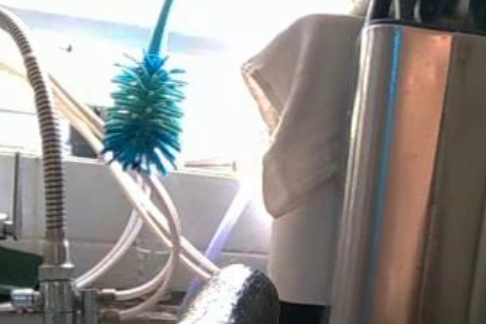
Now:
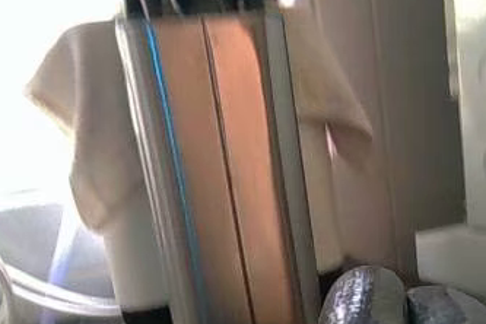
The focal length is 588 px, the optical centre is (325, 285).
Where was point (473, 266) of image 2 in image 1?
out of view
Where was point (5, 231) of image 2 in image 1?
[180, 195]
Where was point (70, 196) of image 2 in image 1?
[258, 177]
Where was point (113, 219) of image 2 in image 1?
[291, 210]
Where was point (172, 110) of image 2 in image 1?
[396, 116]
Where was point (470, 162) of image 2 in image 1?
out of view
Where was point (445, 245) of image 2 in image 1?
out of view
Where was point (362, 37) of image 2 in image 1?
out of view
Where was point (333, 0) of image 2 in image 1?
out of view
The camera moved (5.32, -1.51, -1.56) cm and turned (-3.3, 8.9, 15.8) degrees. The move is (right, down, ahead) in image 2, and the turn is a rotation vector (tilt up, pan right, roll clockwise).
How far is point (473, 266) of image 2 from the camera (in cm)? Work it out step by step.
Same point in image 1: out of view, so can't triangulate
Estimated depth ≈ 58.3 cm
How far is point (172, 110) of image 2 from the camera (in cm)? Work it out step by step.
Same point in image 1: (396, 116)
Lens distortion: small
Corrected for the turn = (396, 116) rotated by (3.3, -8.9, -15.8) degrees = (252, 78)
Parallax in x = 252 - 172 = 80 px
Pixels from centre = 252 - 325 = -73 px
Depth = (focal length · move right - pixels from centre · move ahead) / parallax = (588 · 5.32 - (-73) · (-1.56)) / 80 = (3128.16 - 113.88) / 80 = 3014.28 / 80 = 37.7 cm
